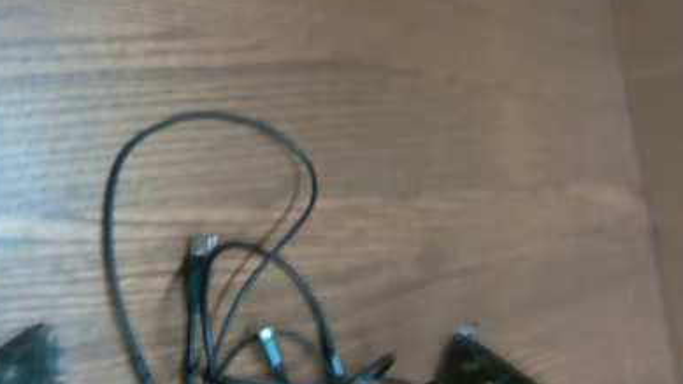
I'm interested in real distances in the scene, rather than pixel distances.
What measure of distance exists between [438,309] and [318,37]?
0.261 metres

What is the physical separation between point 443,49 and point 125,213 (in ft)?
1.246

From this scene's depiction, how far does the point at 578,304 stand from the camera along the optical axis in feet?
2.360

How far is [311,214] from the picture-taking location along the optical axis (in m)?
0.437

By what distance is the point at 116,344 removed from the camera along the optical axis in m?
0.318

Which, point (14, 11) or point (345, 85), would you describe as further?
point (345, 85)

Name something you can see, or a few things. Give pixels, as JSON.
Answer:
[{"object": "cables", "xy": [257, 349]}]

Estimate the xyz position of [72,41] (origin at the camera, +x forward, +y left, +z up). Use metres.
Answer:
(0.315, 0.159, 0.090)

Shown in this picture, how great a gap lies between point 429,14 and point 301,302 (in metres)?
0.324

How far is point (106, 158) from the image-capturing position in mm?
324

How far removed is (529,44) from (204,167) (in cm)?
49.7

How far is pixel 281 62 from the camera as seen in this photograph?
432mm

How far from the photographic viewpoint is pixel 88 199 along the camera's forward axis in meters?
0.314

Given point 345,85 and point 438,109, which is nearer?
point 345,85

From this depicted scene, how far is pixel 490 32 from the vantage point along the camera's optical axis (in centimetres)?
65.9

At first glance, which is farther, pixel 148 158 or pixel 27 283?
pixel 148 158

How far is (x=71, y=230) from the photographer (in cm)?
30.5

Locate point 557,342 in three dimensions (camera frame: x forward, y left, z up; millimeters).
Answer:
(672, -231, -163)
